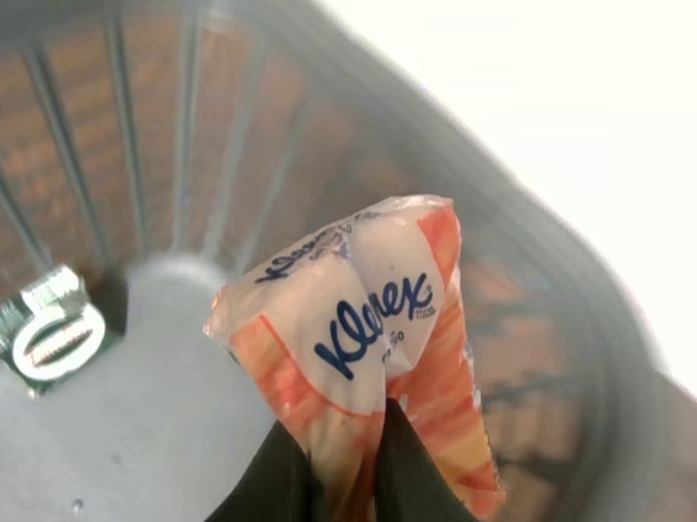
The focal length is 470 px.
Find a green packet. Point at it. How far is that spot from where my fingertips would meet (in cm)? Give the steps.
Where the fingertips would meet: at (328, 428), depth ≈ 9.5 cm
Green packet: at (47, 331), depth ≈ 29.5 cm
Ahead = object depth - fingertip depth = 29.5 - 9.5 = 20.0 cm
Right of the fingertips ≈ -17.9 cm
Down from the fingertips ≈ 1.0 cm
Distance = √(ahead² + right² + down²) = √(20.0² + (-17.9)² + 1.0²) = 26.9 cm
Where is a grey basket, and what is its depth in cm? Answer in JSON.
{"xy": [144, 137], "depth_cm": 27.0}
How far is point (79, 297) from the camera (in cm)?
30.3
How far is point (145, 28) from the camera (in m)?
0.218
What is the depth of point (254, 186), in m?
0.294
